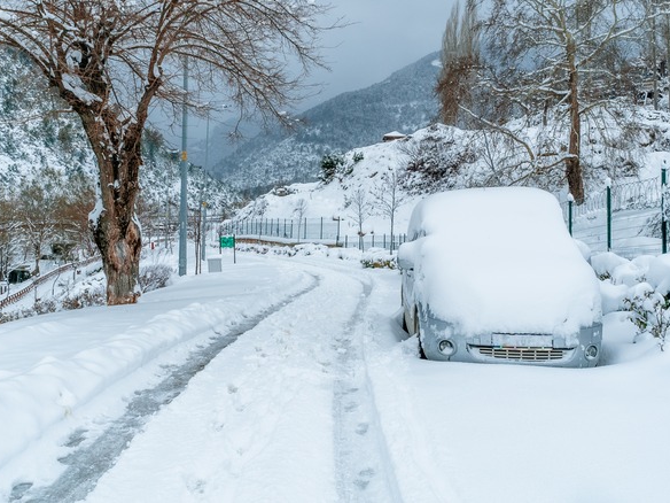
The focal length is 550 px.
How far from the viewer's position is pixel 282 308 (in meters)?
11.4

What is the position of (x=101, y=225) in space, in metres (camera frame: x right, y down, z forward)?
(-4.52, -0.50, 10.81)

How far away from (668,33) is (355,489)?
16307 mm

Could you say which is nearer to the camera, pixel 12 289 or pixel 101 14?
pixel 101 14

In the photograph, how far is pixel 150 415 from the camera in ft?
15.1

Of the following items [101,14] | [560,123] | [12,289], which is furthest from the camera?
[12,289]

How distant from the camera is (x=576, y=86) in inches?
580

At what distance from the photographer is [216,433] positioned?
4070 millimetres

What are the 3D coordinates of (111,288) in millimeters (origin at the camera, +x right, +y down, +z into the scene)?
(-4497, 754, 11252)

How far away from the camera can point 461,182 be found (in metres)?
20.2

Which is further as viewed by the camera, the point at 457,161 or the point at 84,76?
the point at 457,161

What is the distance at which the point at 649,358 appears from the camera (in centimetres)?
500

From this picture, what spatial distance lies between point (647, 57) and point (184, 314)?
47.5 feet

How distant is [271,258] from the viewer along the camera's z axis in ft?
123

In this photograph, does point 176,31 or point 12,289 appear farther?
point 12,289

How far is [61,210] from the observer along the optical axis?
49.2 metres

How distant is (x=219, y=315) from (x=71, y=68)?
4.91 m

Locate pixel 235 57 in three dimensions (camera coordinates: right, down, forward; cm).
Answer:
(-195, -382, 1089)

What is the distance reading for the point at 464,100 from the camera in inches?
659

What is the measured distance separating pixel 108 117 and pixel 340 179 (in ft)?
212

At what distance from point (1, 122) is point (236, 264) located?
18889mm

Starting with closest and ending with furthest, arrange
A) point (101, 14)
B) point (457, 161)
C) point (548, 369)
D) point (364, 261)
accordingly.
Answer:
point (548, 369) → point (101, 14) → point (457, 161) → point (364, 261)

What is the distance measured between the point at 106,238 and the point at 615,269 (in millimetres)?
9127
